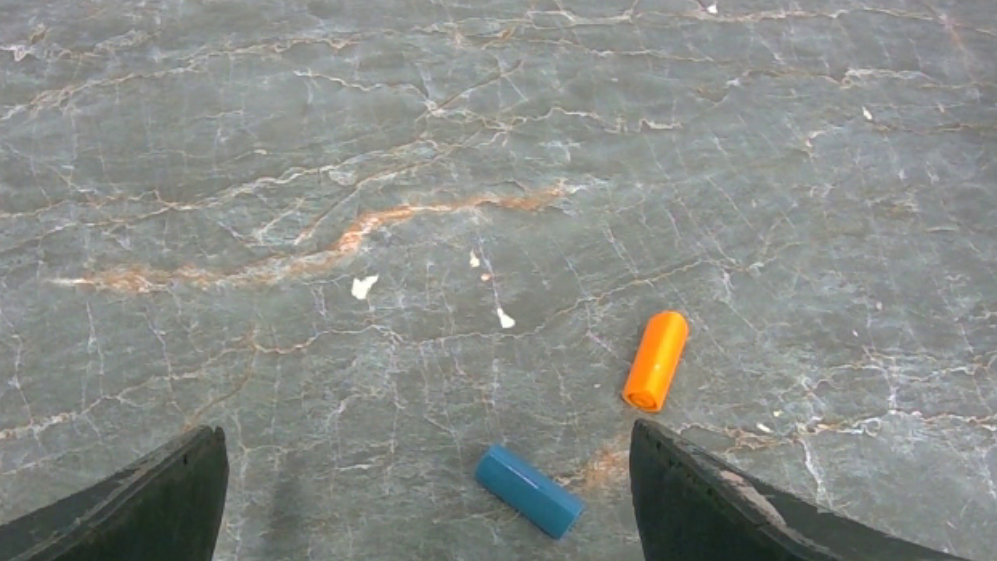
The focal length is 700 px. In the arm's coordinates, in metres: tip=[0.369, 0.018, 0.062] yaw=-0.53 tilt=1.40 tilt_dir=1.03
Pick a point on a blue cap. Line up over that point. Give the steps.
Blue cap: at (508, 476)
Where the gripper would land: (425, 513)
Gap right in the image ≈ 0.022 m
Gap up in the image ≈ 0.007 m
Image right, in the arm's axes = (cos(yaw), sin(yaw)) = (cos(-0.53), sin(-0.53)) = (0.863, -0.506)
Image up, in the arm's axes = (-sin(yaw), cos(yaw)) = (0.506, 0.863)
Move = gap right × image right + gap up × image up = 0.022 × (0.863, -0.506) + 0.007 × (0.506, 0.863) = (0.023, -0.005) m
New position = tip + move = (0.369, 0.018) + (0.023, -0.005) = (0.392, 0.013) m
Length of the move = √(0.023² + (-0.005)²) = 0.024 m
Lined up before moving (within 0.02 m)? 0.024 ≥ 0.02, so no
